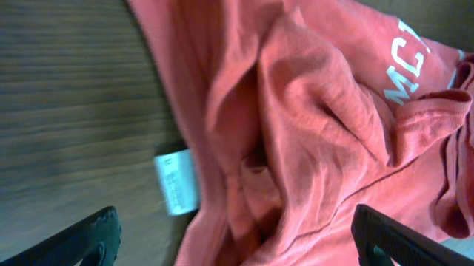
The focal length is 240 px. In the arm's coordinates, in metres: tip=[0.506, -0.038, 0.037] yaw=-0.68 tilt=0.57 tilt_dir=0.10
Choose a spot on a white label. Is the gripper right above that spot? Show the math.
White label: pixel (176, 181)
Spot straight below the gripper: (204, 188)
Gap right in the picture ~ -0.014 m
Gap up in the picture ~ 0.005 m
Picture right, in the arm's axes = (cos(yaw), sin(yaw)) = (cos(-0.68), sin(-0.68)) = (0.778, -0.629)
Picture up, in the arm's axes = (-sin(yaw), cos(yaw)) = (0.629, 0.778)
Move = gap right * picture right + gap up * picture up = -0.014 * (0.778, -0.629) + 0.005 * (0.629, 0.778) = (-0.008, 0.013) m
New position = tip + move = (0.506, -0.038) + (-0.008, 0.013) = (0.498, -0.025) m
Length of the move = sqrt((-0.008)**2 + 0.013**2) = 0.015 m
Lined up (within 0.02 m)? 0.015 < 0.02, so yes
